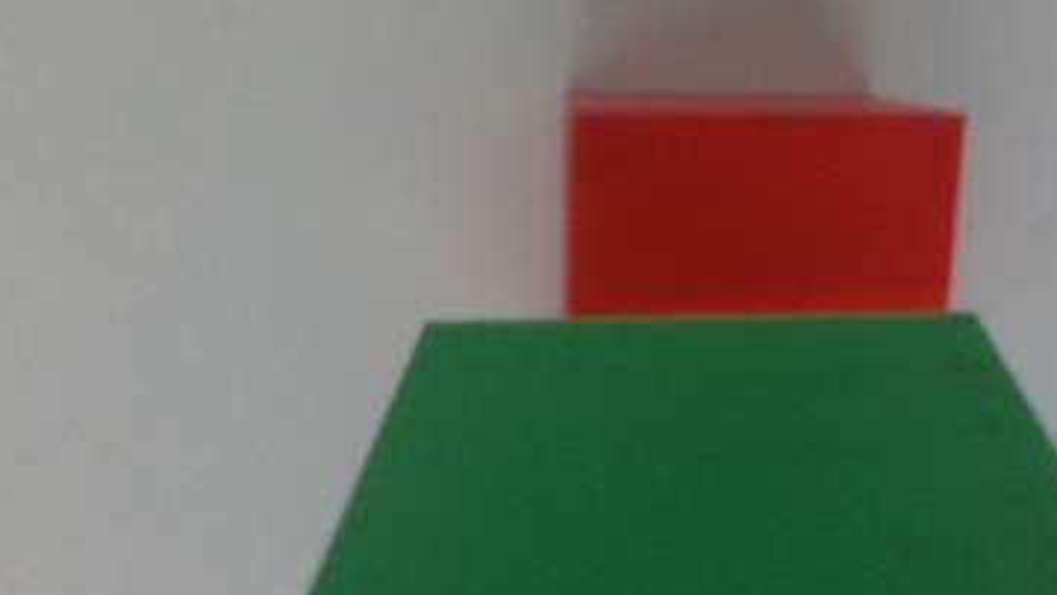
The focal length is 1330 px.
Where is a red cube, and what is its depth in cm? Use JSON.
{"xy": [758, 204], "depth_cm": 16.8}
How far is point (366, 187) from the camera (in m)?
0.209
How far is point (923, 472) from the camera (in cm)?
10.6
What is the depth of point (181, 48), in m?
0.203
